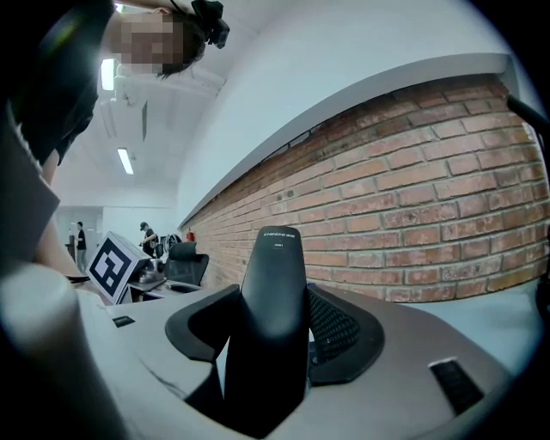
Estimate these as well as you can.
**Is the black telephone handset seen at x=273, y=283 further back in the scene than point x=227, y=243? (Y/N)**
N

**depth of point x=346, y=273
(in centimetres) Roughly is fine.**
around 40 centimetres

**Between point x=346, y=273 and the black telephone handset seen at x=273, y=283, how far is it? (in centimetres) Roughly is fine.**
around 41 centimetres

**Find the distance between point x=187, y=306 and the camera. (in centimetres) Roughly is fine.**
around 5 centimetres

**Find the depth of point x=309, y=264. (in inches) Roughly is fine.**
around 20 inches

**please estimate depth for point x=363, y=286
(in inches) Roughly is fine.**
around 14 inches

